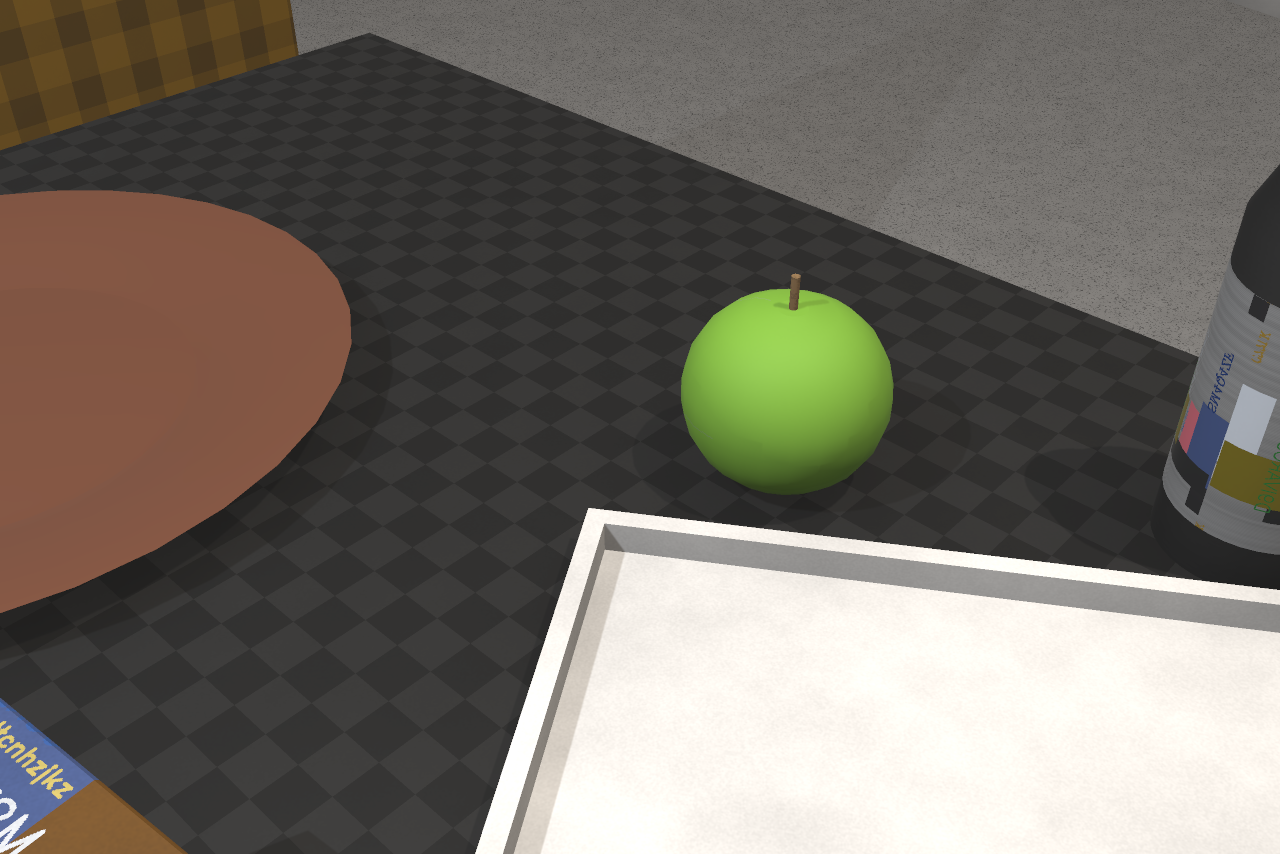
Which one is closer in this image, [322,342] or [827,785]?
[827,785]

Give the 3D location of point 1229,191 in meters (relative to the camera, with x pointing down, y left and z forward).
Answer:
(-0.470, -1.177, 2.590)

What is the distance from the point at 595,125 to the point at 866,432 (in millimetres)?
287

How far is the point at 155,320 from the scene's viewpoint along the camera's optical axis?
0.448 meters

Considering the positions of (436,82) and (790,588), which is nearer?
(790,588)

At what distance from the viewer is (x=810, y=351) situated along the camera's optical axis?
34.6 centimetres

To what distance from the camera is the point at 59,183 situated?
542 mm

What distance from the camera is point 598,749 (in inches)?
11.82

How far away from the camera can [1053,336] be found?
1.472 ft

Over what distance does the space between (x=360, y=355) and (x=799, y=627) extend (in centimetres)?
18.8

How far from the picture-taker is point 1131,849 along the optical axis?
27.9 cm

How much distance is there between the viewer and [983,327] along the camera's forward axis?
453mm

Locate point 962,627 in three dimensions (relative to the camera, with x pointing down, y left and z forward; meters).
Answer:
(0.051, -0.083, 0.332)

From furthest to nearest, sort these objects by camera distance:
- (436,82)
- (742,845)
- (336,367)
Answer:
(436,82) > (336,367) > (742,845)

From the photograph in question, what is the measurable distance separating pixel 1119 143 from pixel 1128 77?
395 millimetres

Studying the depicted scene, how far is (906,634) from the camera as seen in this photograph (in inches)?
13.00

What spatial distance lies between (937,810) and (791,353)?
0.401 ft

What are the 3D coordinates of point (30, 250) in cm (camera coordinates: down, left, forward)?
(-6.5, 22.3, 47.5)

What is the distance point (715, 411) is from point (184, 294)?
21.2 centimetres

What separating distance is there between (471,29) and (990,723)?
3.243m

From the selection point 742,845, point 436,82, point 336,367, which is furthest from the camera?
point 436,82

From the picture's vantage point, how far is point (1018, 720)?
0.308 meters

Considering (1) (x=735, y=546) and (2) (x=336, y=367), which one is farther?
(2) (x=336, y=367)
